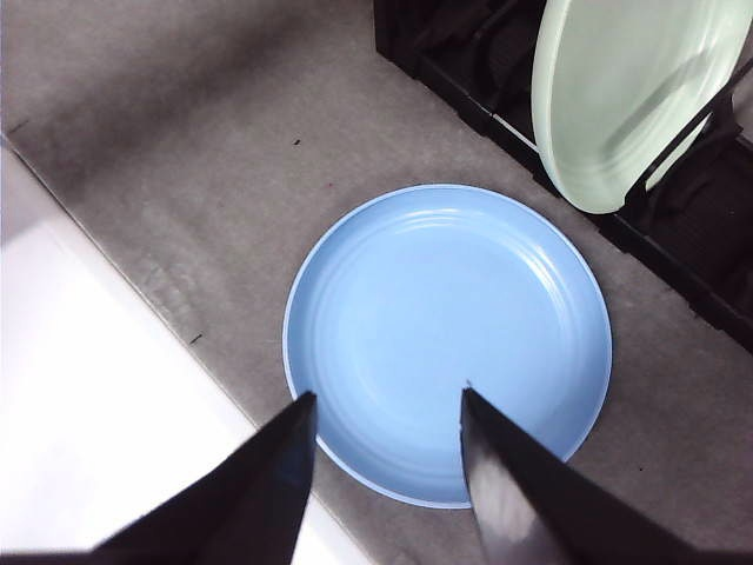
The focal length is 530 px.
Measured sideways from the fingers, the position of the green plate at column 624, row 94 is 0.150 meters to the right.
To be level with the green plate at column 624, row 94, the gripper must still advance 0.252 meters.
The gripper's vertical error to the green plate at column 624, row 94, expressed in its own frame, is 0.060 meters up.
